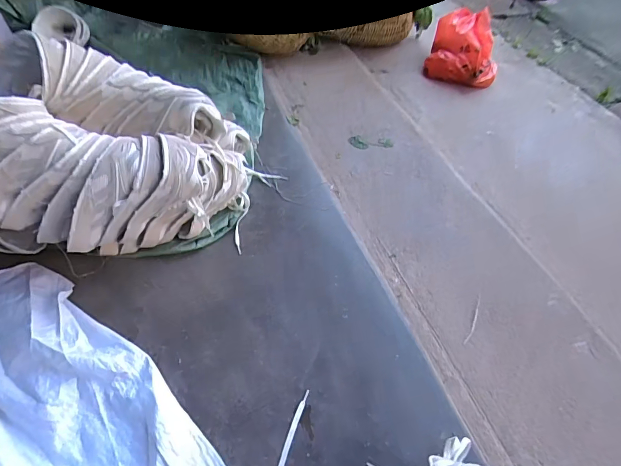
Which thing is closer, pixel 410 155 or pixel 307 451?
pixel 307 451

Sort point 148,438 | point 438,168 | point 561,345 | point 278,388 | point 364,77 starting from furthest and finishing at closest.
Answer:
point 364,77, point 438,168, point 561,345, point 278,388, point 148,438

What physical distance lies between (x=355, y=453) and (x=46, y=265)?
0.72 meters

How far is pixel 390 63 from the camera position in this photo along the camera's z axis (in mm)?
1499

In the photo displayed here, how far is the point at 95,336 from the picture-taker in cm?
73.2

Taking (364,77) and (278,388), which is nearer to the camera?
(278,388)

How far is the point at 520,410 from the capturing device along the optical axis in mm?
709

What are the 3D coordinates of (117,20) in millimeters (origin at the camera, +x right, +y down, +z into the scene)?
(-770, -849, 1559)

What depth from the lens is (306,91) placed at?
4.373ft

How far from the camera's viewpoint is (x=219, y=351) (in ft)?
2.41

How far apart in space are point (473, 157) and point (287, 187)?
595 millimetres

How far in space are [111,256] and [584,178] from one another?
4.262ft

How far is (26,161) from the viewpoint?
65.0 cm

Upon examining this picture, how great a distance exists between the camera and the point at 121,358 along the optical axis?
69.7cm

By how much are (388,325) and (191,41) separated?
1.30m

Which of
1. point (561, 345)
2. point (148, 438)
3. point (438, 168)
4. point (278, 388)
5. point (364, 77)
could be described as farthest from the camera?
point (364, 77)

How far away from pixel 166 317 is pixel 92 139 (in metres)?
0.36

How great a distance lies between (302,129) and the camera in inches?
46.77

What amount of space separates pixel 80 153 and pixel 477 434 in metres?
0.85

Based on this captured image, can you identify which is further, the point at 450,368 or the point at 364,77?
the point at 364,77

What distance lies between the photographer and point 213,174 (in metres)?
0.84

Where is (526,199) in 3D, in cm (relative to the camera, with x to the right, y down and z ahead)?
(61.4, -9.6, 109.9)

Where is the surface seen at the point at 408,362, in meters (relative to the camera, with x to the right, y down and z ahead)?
(0.190, 0.249, 0.743)
